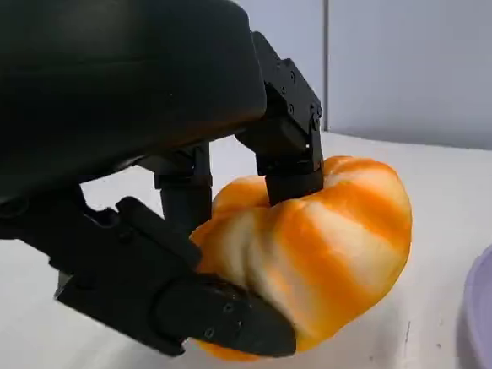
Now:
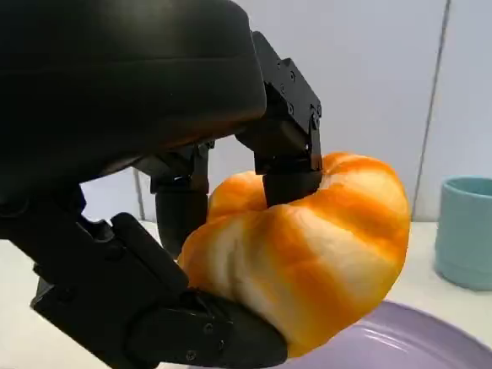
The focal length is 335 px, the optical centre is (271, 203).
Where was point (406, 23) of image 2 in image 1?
out of view
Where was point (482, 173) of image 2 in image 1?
out of view
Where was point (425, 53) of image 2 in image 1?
out of view
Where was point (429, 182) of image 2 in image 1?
out of view
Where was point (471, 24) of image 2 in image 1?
out of view
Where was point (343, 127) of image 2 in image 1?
out of view
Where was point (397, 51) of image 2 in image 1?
out of view
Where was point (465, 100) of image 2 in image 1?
out of view
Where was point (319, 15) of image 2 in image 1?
out of view
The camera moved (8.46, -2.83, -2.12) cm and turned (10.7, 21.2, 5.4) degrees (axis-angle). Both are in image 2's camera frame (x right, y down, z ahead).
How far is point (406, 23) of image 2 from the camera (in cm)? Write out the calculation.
Match in image 1: out of view, so can't triangulate
Estimated depth ≈ 38.2 cm
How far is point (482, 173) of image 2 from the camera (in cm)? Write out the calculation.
Match in image 1: out of view, so can't triangulate
Estimated depth ≈ 45.6 cm
